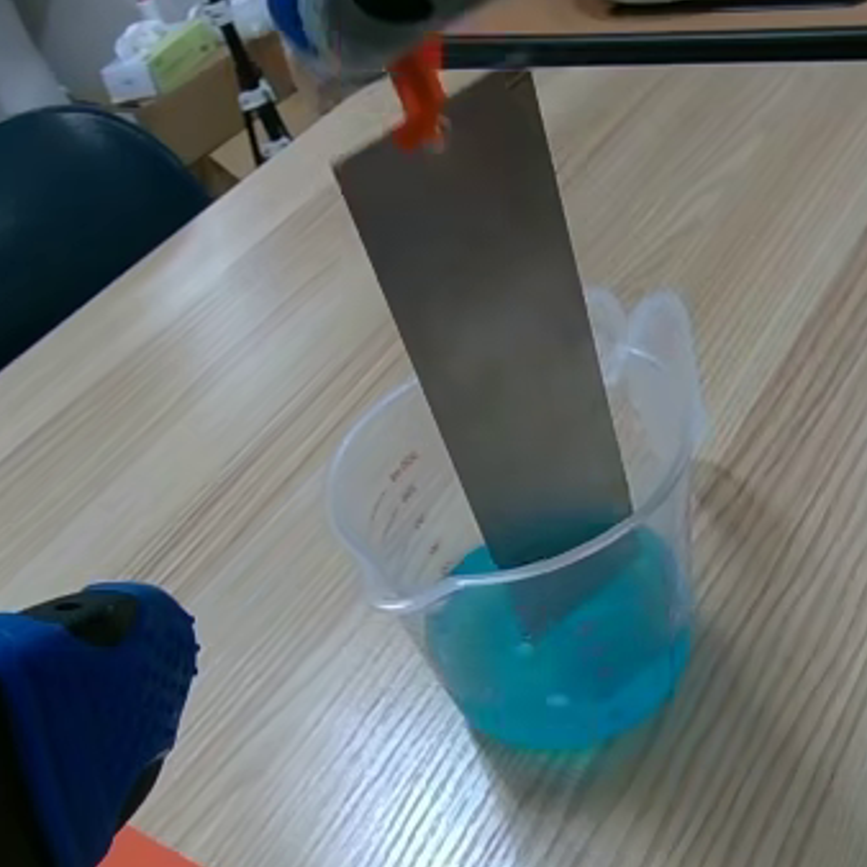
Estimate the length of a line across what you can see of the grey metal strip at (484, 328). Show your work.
Physical size ~ 4.0 cm
Edges: (408, 358), (580, 291)
Size in pixels = sqrt((580 - 408)**2 + (358 - 291)**2) = 185 px
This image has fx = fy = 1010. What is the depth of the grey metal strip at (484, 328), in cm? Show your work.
Depth = focal length * physical size / size in pixels = 1010 * 4.0 / 185 = 21.8 cm
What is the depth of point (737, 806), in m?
0.27
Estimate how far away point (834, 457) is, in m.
0.34
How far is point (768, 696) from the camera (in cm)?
28.6
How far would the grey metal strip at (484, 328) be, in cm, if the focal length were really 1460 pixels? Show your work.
Depth = focal length * physical size / size in pixels = 1460 * 4.0 / 185 = 31.6 cm
